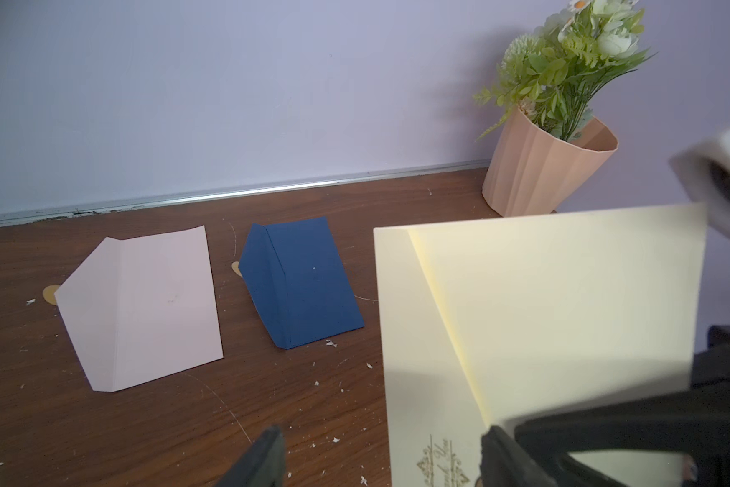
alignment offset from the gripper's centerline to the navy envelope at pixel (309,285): left 10.9cm and down 12.4cm
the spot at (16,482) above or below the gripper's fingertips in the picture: below
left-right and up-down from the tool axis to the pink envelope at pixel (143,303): left 31.4cm and down 11.4cm
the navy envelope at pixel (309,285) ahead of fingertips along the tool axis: 31.3cm
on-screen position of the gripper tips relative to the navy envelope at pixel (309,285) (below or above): below
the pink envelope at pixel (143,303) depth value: 37.2cm
